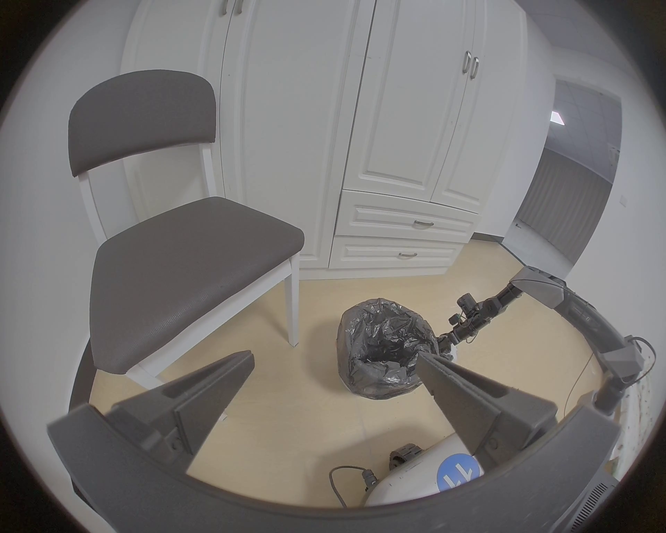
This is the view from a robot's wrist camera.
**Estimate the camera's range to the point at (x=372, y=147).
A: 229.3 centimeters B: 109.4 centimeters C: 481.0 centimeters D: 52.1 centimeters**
D

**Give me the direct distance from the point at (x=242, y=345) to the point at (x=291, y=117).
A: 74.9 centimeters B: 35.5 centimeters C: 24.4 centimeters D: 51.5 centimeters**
A

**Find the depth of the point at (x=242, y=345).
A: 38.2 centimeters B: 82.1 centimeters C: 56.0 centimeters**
C

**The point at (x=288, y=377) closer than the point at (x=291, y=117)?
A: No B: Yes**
A

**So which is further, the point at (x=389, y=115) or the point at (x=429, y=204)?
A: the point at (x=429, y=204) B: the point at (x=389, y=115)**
A

